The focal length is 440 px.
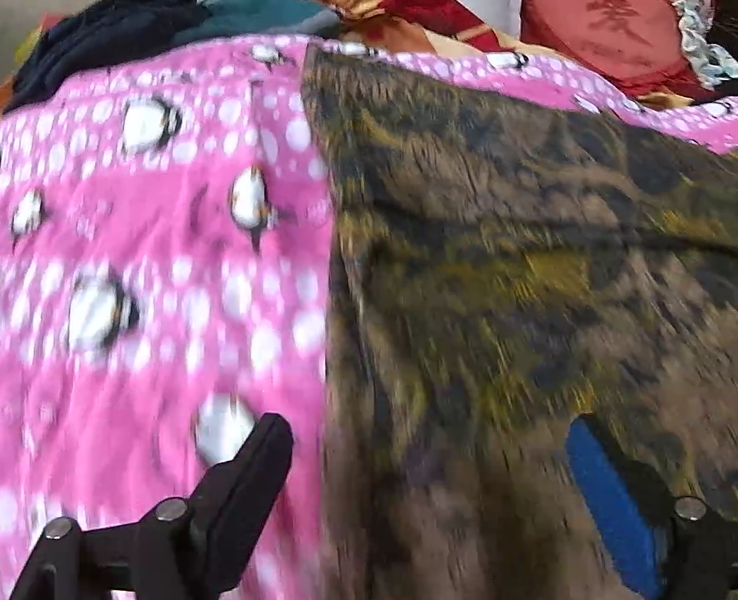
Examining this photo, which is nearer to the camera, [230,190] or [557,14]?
[230,190]

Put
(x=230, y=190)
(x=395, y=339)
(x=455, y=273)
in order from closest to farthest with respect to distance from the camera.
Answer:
(x=395, y=339) → (x=455, y=273) → (x=230, y=190)

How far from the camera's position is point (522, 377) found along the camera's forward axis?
0.200 metres

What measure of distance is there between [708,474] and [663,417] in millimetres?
44

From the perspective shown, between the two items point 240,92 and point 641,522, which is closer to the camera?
point 641,522

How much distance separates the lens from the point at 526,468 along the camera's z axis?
0.575 feet

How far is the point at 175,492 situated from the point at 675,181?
0.352 m

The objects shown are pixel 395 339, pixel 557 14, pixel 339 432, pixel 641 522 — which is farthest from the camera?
pixel 557 14

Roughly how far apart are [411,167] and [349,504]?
18.1 cm

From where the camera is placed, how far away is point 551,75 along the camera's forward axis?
432mm

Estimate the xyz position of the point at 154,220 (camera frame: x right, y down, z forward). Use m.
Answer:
(-0.132, -0.047, 0.241)

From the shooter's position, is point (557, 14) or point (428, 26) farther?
point (557, 14)

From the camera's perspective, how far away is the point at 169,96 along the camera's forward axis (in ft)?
0.867

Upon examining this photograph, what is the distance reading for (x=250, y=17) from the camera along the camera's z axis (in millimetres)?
495

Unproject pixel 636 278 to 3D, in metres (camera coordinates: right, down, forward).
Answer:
(0.169, -0.014, 0.239)

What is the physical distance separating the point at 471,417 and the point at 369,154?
0.152 m

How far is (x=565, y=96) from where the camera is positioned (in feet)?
1.367

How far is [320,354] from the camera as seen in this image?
0.199 metres

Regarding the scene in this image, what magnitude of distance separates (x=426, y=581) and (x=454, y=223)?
181 mm

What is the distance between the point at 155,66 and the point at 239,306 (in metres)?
0.335

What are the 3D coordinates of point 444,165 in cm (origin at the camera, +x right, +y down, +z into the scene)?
(4.3, -8.0, 24.7)

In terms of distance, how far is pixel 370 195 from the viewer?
0.225 meters

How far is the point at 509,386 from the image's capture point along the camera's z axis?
7.73 inches
